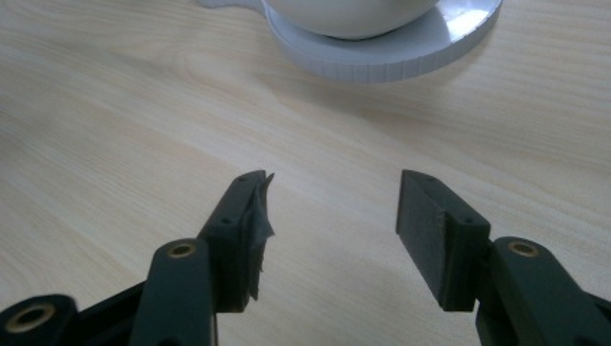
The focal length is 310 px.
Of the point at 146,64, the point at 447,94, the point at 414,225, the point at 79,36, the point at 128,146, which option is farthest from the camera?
the point at 79,36

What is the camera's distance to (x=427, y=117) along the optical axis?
180 mm

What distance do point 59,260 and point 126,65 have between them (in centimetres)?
16.2

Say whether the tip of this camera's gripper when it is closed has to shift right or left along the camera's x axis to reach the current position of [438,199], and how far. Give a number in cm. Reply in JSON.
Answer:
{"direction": "right", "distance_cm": 2.6}

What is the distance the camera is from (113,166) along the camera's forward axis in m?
0.21

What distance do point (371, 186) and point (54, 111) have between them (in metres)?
0.26

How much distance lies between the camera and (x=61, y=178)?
0.710ft

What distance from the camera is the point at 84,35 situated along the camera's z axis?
0.30m

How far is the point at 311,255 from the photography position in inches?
6.13

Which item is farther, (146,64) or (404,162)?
(146,64)

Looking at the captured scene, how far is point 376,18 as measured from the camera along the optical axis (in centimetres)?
16.8

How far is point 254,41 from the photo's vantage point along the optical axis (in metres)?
0.24

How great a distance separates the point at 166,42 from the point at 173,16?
0.114 ft

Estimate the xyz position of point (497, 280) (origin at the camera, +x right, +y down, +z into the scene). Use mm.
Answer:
(40, 22, 64)

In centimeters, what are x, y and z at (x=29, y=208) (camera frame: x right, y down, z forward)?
(-18.5, 2.4, 20.9)

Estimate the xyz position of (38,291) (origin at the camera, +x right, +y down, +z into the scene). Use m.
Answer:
(-0.152, 0.068, 0.178)

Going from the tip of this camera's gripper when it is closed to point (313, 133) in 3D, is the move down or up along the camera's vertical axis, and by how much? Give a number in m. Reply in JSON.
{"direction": "up", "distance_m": 0.030}

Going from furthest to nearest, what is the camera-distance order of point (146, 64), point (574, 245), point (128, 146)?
point (146, 64), point (128, 146), point (574, 245)

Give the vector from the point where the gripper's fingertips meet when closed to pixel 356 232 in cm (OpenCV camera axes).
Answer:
(1.7, 2.3, 4.4)

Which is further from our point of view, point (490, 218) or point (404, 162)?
point (404, 162)

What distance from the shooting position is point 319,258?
0.507 feet

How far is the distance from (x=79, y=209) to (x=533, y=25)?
312mm

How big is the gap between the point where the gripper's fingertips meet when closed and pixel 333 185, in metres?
0.06

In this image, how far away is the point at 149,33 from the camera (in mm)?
277

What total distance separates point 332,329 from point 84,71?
0.29 m

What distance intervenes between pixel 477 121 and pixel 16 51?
415 millimetres

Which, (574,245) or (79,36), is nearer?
(574,245)
